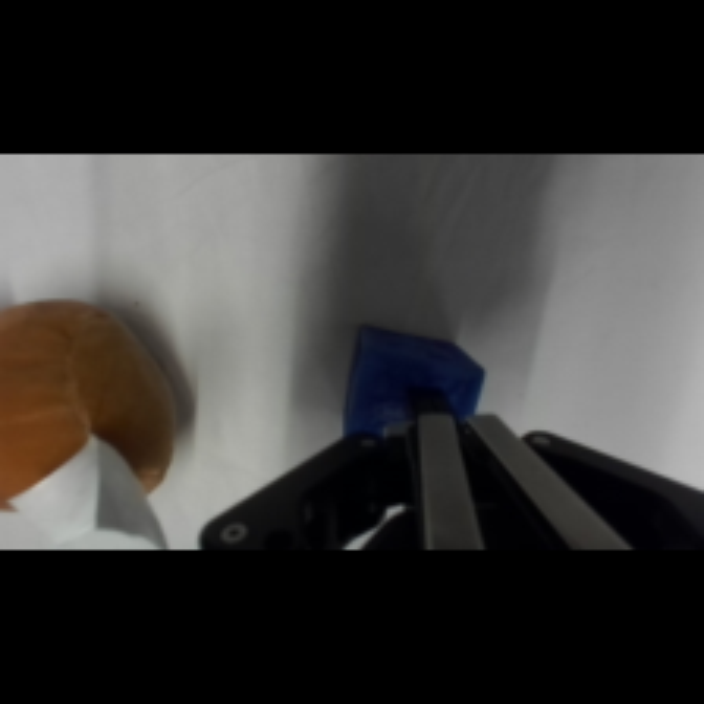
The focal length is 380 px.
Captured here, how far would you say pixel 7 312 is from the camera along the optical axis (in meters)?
0.158

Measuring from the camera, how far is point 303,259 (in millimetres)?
202

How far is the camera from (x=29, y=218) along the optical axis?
0.196m

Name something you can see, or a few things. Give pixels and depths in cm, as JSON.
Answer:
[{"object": "cube", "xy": [407, 375], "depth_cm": 16.2}, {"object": "ball", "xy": [80, 385], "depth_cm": 15.2}]

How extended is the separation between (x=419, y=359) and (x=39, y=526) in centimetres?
15.5

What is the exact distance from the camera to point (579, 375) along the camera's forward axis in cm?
21.8

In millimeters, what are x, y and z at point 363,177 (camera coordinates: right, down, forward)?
(5, -92, 194)

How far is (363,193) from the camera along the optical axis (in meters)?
0.196

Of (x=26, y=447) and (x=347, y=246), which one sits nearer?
(x=26, y=447)

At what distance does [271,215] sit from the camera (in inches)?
7.77

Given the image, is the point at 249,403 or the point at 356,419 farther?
the point at 249,403

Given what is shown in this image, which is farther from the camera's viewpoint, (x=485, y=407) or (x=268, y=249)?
(x=485, y=407)

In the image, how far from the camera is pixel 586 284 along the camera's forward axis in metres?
0.207

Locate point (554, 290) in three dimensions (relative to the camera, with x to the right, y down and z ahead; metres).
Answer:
(0.110, -0.036, 0.208)

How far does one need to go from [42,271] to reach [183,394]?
0.318 ft

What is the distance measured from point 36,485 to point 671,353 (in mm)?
308

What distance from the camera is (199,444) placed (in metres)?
0.224

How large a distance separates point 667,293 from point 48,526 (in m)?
0.307
